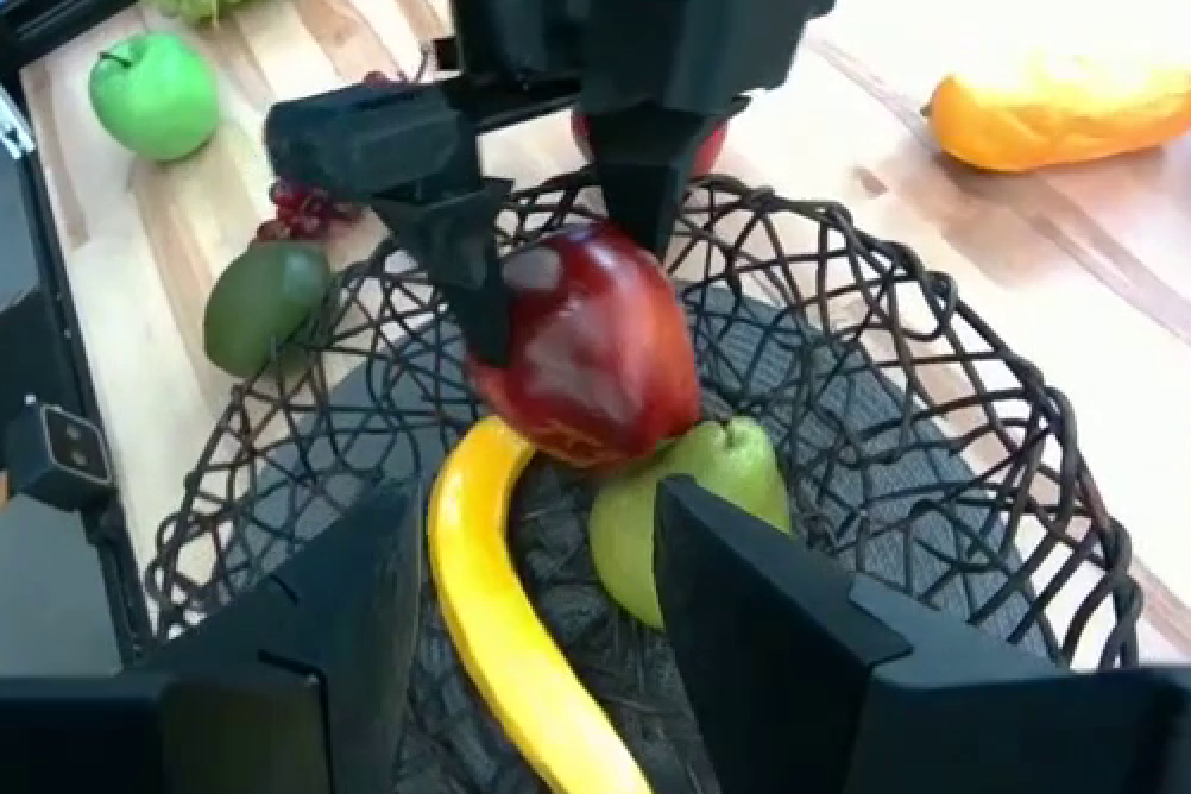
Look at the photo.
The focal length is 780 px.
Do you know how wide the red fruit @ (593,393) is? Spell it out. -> three inches
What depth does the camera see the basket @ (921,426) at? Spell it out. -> fourteen inches
